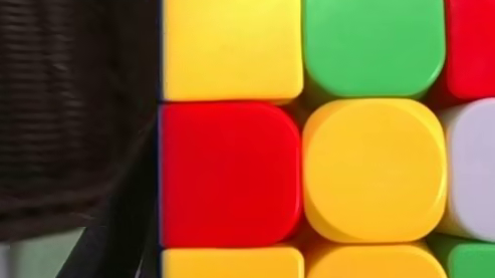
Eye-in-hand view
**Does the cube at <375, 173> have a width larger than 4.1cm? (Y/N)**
N.

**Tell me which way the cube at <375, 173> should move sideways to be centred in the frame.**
left

